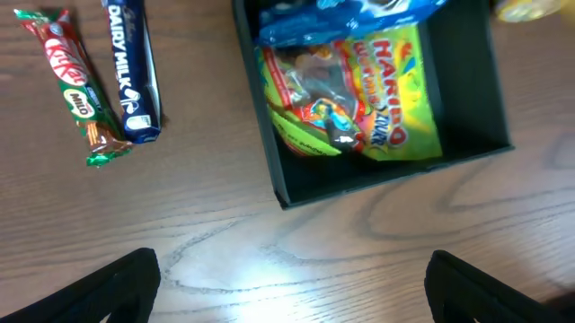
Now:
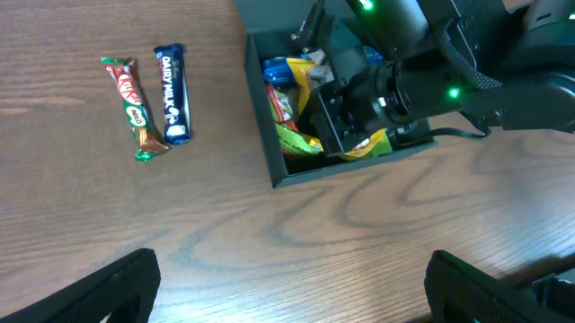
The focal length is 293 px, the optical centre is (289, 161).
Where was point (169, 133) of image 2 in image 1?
[128, 126]
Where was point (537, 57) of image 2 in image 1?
moved
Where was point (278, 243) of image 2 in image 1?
[280, 261]
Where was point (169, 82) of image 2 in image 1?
[121, 48]
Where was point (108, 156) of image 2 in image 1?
[55, 154]
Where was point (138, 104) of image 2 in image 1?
[81, 84]
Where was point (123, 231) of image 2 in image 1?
[87, 249]
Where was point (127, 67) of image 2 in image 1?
[56, 26]
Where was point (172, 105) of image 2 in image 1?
[128, 85]
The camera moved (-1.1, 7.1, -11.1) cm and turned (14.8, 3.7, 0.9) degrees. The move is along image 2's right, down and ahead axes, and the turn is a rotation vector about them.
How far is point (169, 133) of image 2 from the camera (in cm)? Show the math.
In image 1: (128, 126)
Lens distortion: small
Corrected for the turn = (128, 126) rotated by (-14.8, -3.7, -0.9) degrees = (102, 205)
Parallax in y = 205 - 133 = 72 px
Pixels from centre = 205 - 161 = 44 px
Depth = (focal length · move down - pixels from centre · move ahead) / parallax = (293 · 7.1 - 44 · (-11.1)) / 72 = (2080.3 - (-488.4)) / 72 = 2568.7 / 72 = 35.7 cm
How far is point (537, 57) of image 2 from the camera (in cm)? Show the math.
In image 1: it moved, so can't triangulate
Estimated depth ≈ 14.8 cm
